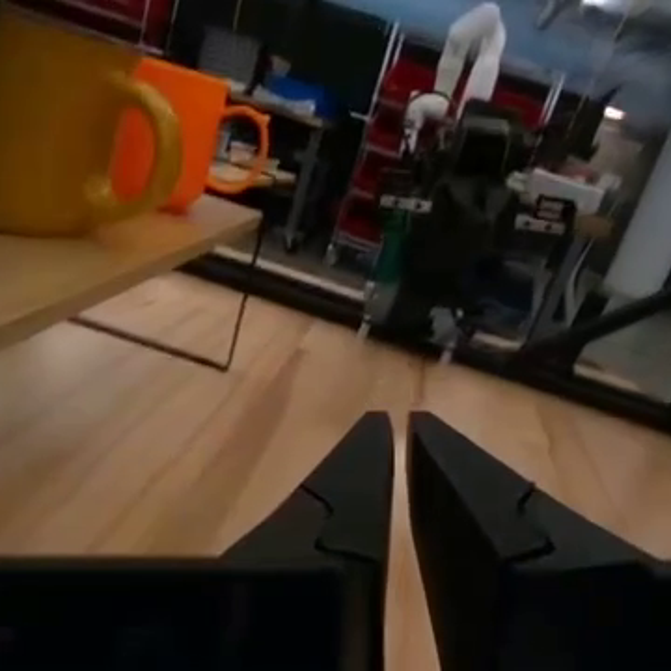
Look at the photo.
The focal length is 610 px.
Still short of the handle @ 228,187 after the jaws advance 20 cm straight ahead?
Options: No | Yes
Yes
Is the handle @ 228,187 on the left or right of the gripper as seen in the photo?
Options: left | right
left
What left/right and up/down correction puts the orange mug @ 194,92 dead ahead of the jaws?
Options: 11.2 cm right; 7.4 cm down | 11.2 cm right; 7.4 cm up | 11.2 cm left; 7.4 cm up | 11.2 cm left; 7.4 cm down
11.2 cm left; 7.4 cm up
Using the camera on the wrist, should the hand be nudged up or down to point right at the handle @ 228,187?
Options: up | down
up
What is the depth gap between the gripper fingertips and the orange mug @ 194,92, along the approach direction only?
Options: 15.6 cm | 7.9 cm | 4.0 cm | 31.1 cm
31.1 cm
